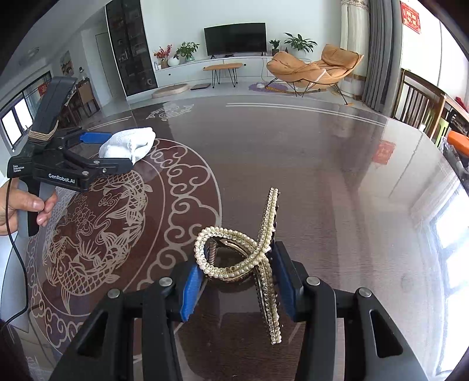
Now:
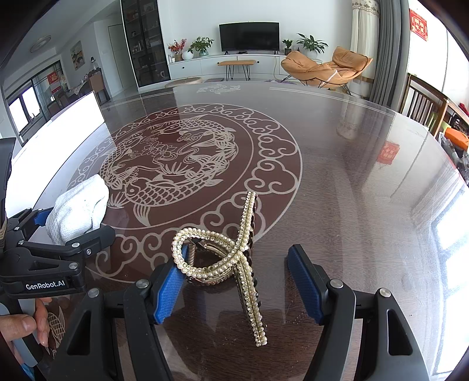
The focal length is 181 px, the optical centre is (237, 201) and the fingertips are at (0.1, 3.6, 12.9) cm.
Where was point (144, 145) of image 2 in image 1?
[76, 206]
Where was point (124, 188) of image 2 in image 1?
[56, 264]
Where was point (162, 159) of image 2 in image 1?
[82, 233]
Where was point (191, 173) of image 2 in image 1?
[98, 260]
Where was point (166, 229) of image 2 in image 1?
[82, 319]
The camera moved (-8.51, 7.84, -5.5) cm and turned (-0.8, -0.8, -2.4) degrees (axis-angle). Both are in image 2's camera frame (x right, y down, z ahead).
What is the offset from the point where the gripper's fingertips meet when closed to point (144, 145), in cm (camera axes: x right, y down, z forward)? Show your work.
Match in image 1: (76, 206)
Lens distortion: too large to triangulate
Depth by eye ~ 23.3 cm
Right of the camera ~ -13.8 cm
Down from the camera ~ -8.2 cm
Offset = (right, down, depth) - fingertips = (-13.8, -8.2, 23.3) - (0.1, 3.6, 12.9) = (-13.9, -11.8, 10.4) cm
If I closed now, would that point be between the fingertips? no
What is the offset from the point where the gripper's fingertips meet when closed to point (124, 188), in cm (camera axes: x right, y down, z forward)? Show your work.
Match in image 1: (56, 264)
Lens distortion: too large to triangulate
Depth by eye ~ 17.8 cm
Right of the camera ~ -13.0 cm
Down from the camera ~ -1.4 cm
Offset = (right, down, depth) - fingertips = (-13.0, -1.4, 17.8) - (0.1, 3.6, 12.9) = (-13.1, -5.0, 4.9) cm
If I closed now, would that point be between the fingertips? no
